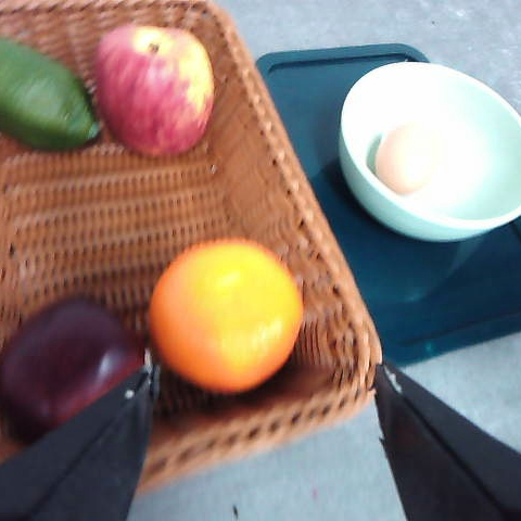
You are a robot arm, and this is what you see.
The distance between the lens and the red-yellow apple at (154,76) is 27.7 cm.
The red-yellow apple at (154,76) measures 6.7 cm across.
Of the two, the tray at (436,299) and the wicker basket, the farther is the tray.
